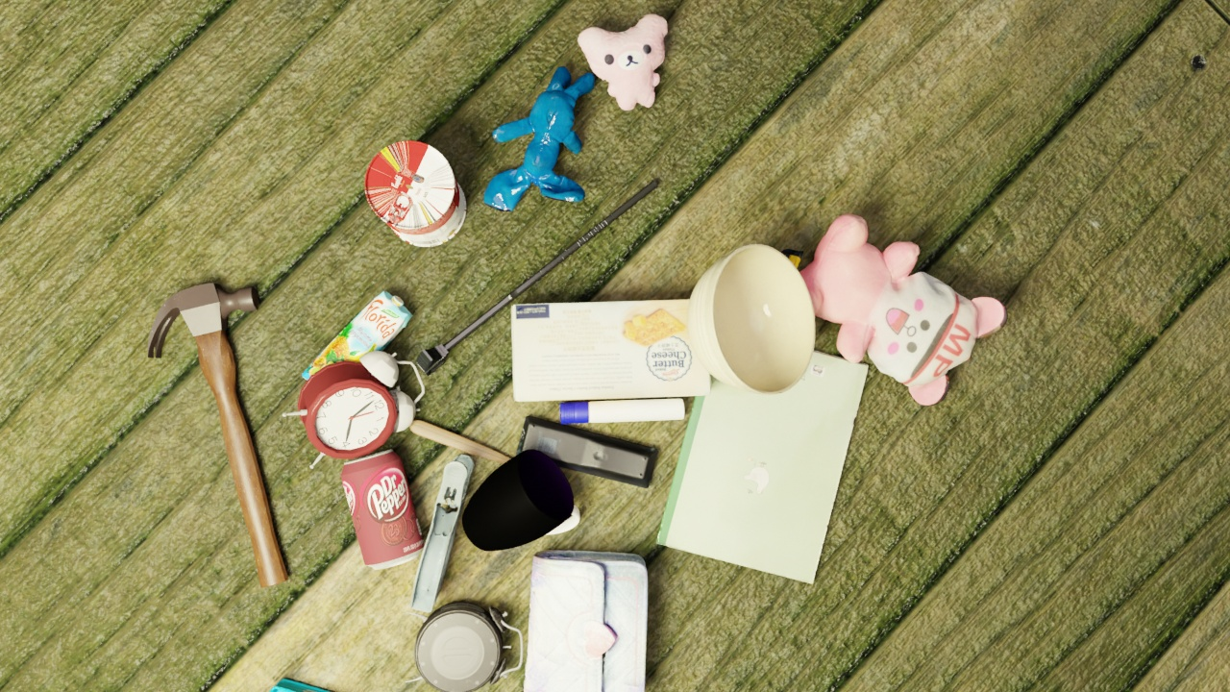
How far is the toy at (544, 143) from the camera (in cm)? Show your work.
Opposite edges: (559, 66), (559, 200)
Actual size across the view ~ 14.3 cm
Size in pixels = 200 - 66 = 134 px
Focal length ~ 880 px
Distance = focal length * actual size / size in pixels = 880 * 14.3 / 134 = 93.9 cm
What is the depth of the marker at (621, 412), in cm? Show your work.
Opposite edges: (559, 413), (685, 409)
Actual size across the view ~ 13.8 cm
Size in pixels = sqrt((685 - 559)**2 + (413 - 409)**2) = 126 px
Distance = focal length * actual size / size in pixels = 880 * 13.8 / 126 = 96.4 cm
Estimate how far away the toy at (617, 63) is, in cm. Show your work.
Opposite edges: (646, 14), (645, 107)
Actual size across the view ~ 10.1 cm
Size in pixels = sqrt((646 - 645)**2 + (107 - 14)**2) = 93 px
Distance = focal length * actual size / size in pixels = 880 * 10.1 / 93 = 95.6 cm
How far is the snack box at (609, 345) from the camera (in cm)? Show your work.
Opposite edges: (512, 382), (710, 377)
Actual size across the view ~ 21.2 cm
Size in pixels = sqrt((710 - 512)**2 + (382 - 377)**2) = 198 px
Distance = focal length * actual size / size in pixels = 880 * 21.2 / 198 = 94.2 cm
